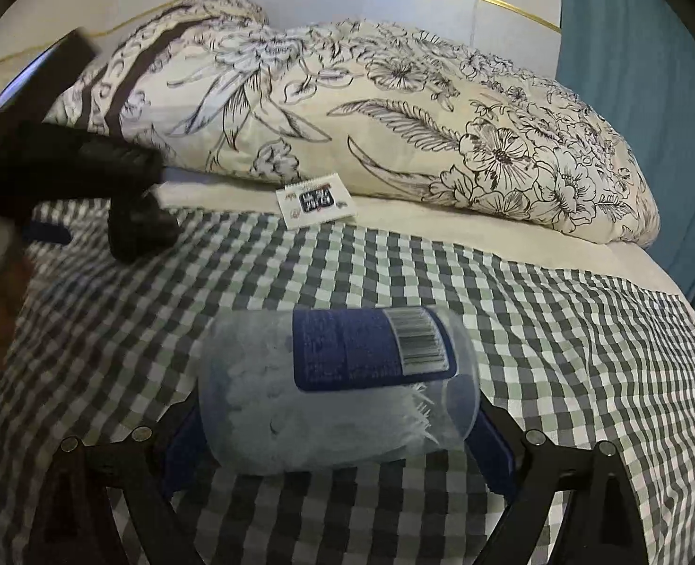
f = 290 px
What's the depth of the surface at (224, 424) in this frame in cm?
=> Measured from the camera, the surface at (224, 424) is 6.9cm away.
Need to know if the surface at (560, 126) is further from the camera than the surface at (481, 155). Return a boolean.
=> true
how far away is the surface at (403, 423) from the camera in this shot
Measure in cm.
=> The distance between the camera and the surface at (403, 423) comes out to 7.4cm.
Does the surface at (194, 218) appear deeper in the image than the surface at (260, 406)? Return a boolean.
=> true
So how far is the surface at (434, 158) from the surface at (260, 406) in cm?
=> The distance separating the surface at (434, 158) and the surface at (260, 406) is roughly 27.1cm.
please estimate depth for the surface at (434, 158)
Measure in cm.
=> The distance from the camera to the surface at (434, 158) is 26.3cm.
